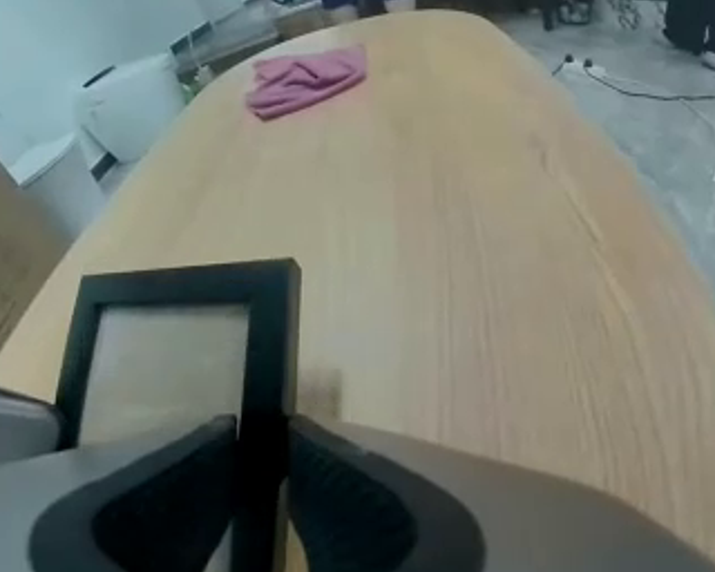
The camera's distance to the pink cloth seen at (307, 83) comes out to 352 millimetres.
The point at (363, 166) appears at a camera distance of 248 millimetres.
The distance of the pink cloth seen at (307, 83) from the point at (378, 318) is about 316 millimetres.
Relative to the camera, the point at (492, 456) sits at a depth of 123 millimetres.
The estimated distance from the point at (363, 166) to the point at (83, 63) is 2195 millimetres.
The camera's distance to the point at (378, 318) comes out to 168 millimetres.
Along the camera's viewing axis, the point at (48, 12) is 966 millimetres out.
